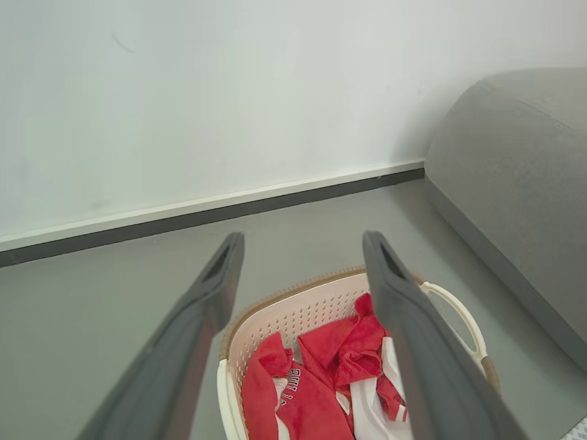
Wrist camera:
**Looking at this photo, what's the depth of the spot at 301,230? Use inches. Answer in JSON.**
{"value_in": 27}

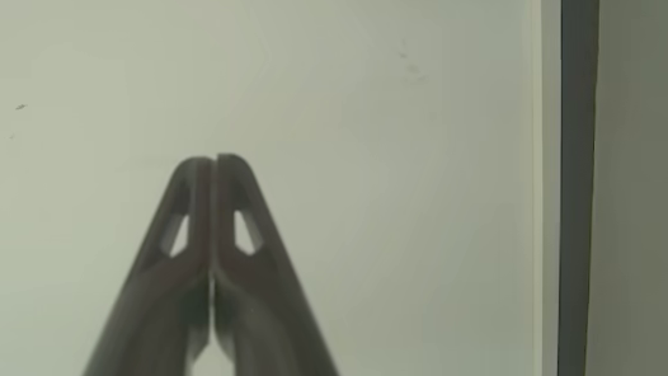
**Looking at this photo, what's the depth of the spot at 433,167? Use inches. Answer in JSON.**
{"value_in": 28}

